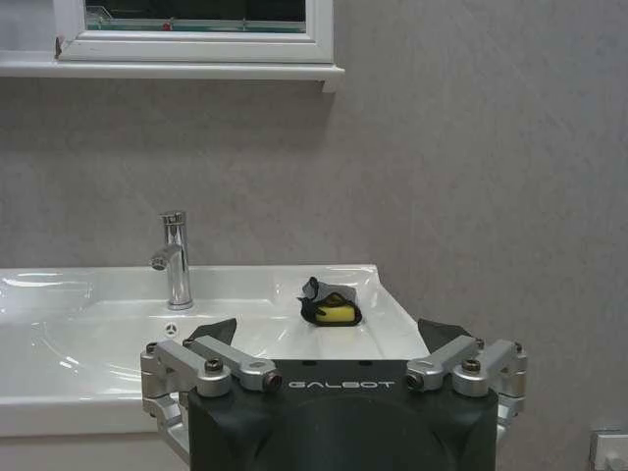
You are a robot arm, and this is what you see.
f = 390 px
Does the surface at (212, 219) lie farther from the camera than the towel at (329, 304)?
A. No
B. Yes
B.
The surface at (214, 168): less than 110 cm from camera?
A. No
B. Yes
B.
Work out whether the surface at (315, 323) or the surface at (440, 121) is the more distant one.
A. the surface at (440, 121)
B. the surface at (315, 323)
A.
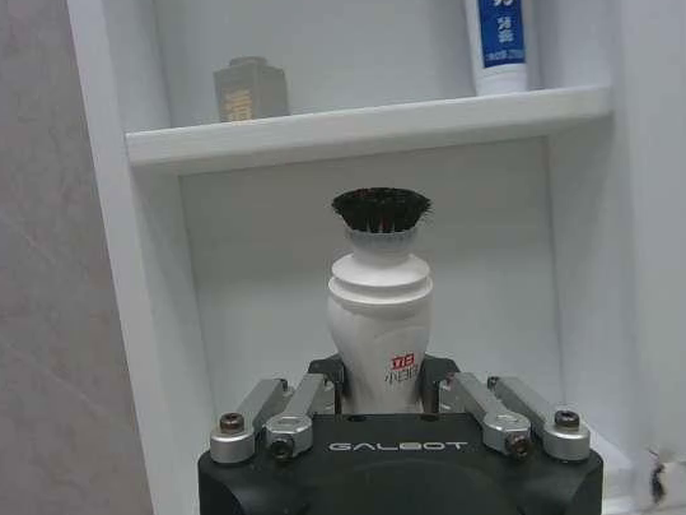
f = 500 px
Does the surface at (648, 165) lie farther from the camera than the surface at (35, 18)?
A. No
B. Yes
A.
The surface at (169, 284): less than 70 cm from camera?
A. No
B. Yes
B.
Work out whether the surface at (472, 105) or the surface at (339, 251) is the more distant one.
A. the surface at (339, 251)
B. the surface at (472, 105)
A.
